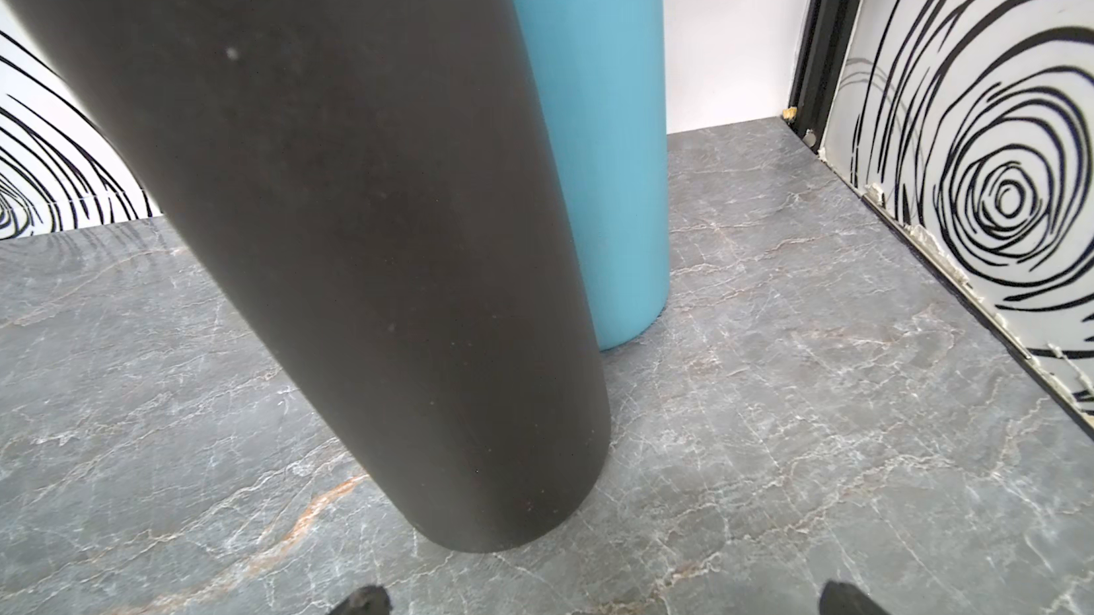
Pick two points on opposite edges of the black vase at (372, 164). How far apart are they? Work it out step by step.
Real span ~ 8.3 cm
Edge pixels: (217, 284), (525, 48)
Span in pixels = sqrt((525 - 217)**2 + (284 - 48)**2) = 388 px
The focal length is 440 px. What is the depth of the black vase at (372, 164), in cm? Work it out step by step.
Distance from the camera = focal length * real span / span in pixels = 440 * 8.3 / 388 = 9.4 cm
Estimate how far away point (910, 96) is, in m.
0.331
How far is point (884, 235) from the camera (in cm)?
28.9
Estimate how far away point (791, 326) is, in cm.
24.6
